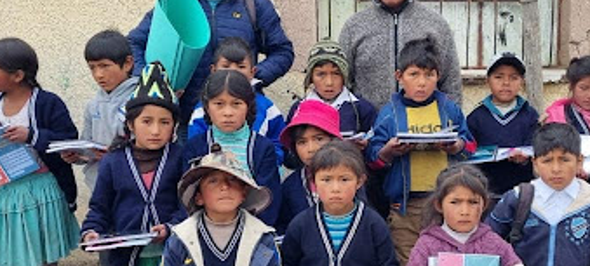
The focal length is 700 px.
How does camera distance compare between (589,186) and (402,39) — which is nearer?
(589,186)

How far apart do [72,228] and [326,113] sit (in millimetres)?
1501

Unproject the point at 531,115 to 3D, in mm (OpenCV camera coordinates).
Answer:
(1191, -88, 3432)

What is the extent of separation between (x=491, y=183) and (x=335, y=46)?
3.46 ft

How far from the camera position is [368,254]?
2.82 m

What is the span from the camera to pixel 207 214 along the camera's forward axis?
276 cm

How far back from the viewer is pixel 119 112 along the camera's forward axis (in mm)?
3332

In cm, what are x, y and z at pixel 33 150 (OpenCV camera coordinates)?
(-122, 8, 342)

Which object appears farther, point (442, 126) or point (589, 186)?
point (442, 126)

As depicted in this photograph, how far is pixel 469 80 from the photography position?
4533 mm

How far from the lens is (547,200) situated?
274 centimetres

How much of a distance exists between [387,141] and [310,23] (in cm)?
148

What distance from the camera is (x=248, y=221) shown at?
273cm

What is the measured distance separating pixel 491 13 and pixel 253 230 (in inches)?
108

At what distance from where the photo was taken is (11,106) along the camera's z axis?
351cm

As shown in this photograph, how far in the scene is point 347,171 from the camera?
9.00ft

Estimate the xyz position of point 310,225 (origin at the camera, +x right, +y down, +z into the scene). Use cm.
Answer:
(7, 37, 284)

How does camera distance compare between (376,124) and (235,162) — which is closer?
(235,162)

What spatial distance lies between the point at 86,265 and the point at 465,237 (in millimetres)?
2990

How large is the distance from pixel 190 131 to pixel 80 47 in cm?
168

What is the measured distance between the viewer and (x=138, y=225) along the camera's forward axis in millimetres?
3030
